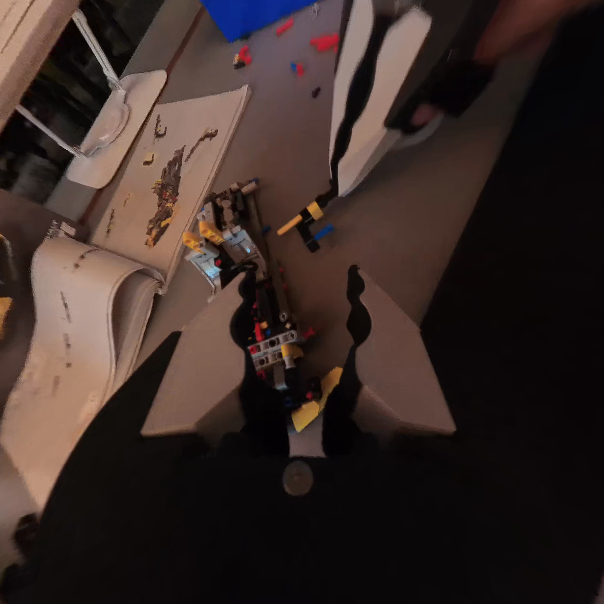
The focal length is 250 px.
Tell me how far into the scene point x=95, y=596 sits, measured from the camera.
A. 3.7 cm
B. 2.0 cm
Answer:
A
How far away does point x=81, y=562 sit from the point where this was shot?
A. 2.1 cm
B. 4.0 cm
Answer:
B
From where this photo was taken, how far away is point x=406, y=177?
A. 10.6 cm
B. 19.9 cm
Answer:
B
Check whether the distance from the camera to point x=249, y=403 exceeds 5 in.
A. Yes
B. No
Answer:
B
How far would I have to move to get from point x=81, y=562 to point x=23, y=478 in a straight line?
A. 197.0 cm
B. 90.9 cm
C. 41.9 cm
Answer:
C
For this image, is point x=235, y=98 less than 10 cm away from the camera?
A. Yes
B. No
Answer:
B
